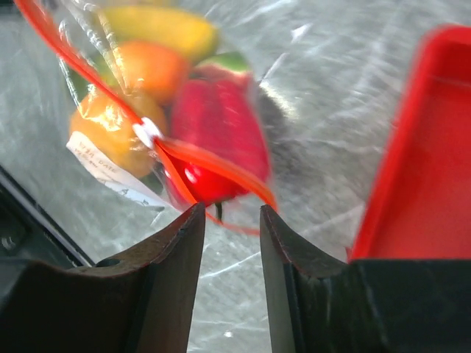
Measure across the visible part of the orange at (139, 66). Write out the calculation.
Real size ≈ 4.7 cm
Endpoints: (113, 56), (182, 82)
Size in the image = √((182 − 113)² + (82 − 56)²) = 74 px
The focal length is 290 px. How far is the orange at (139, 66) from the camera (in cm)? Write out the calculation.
Depth = focal length × real size / size in the image = 290 × 4.7 / 74 = 18.4 cm
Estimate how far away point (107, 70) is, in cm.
18.0
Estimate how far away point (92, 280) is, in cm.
4.2
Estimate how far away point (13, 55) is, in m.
0.436
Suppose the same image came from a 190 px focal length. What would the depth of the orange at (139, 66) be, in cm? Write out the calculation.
Depth = focal length × real size / size in the image = 190 × 4.7 / 74 = 12.1 cm
